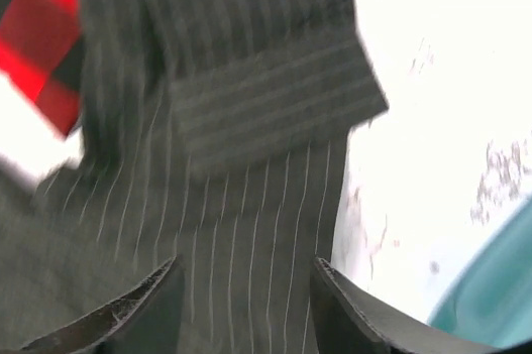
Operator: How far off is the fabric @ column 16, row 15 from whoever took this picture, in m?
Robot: 0.22 metres
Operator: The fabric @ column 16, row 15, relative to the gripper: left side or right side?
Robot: left
